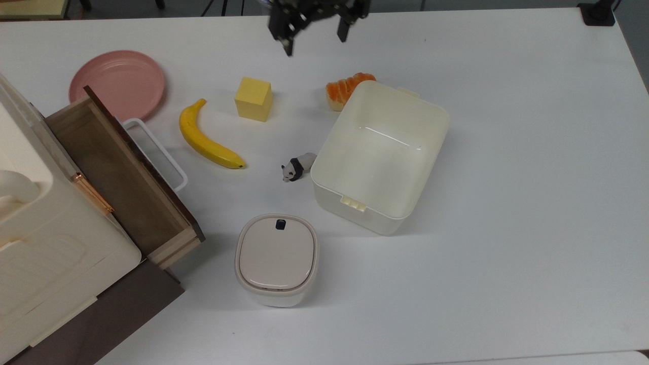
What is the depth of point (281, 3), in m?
0.59
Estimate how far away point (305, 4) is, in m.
0.60
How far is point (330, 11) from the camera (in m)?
0.64
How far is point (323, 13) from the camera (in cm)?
63.4
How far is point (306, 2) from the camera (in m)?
0.60
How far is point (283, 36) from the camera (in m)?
0.65
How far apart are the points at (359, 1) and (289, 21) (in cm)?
10.6
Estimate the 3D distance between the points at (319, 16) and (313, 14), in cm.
1.2
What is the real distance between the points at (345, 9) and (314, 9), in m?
0.05
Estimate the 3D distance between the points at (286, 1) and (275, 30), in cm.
4.5
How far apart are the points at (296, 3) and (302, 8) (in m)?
0.01
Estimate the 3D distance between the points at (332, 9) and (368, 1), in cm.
5.7
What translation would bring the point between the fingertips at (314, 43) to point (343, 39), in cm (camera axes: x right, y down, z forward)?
4.4, -0.8, 0.5
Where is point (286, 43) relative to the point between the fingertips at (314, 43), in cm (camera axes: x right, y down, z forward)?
-4.1, 1.2, -4.0
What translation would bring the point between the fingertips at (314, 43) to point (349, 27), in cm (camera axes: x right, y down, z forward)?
5.3, -1.9, -1.7
